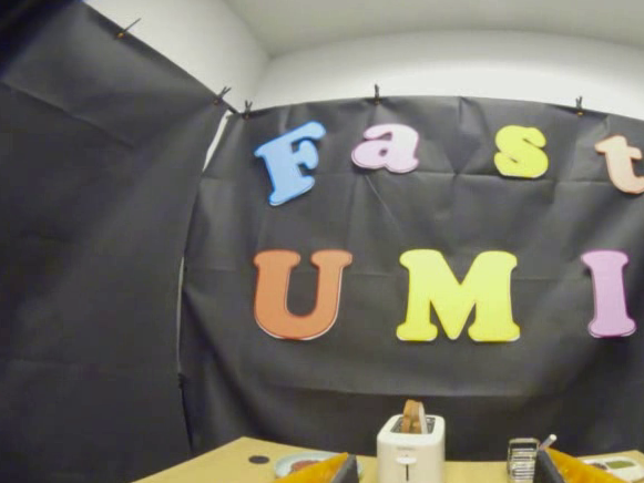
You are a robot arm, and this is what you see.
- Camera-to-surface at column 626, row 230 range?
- 85.5 centimetres
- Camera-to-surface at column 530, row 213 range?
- 99.7 centimetres
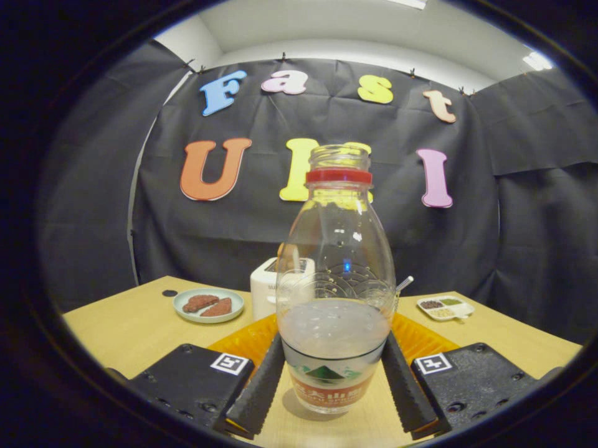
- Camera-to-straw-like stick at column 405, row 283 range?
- 40.8 centimetres
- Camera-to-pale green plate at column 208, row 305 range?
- 47.3 centimetres
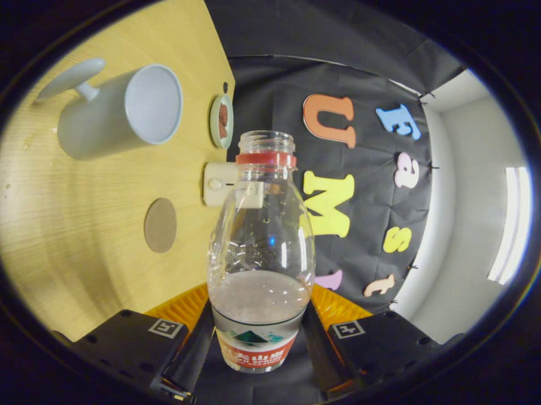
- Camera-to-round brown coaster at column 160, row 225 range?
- 29.6 centimetres
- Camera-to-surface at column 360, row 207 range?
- 92.3 centimetres
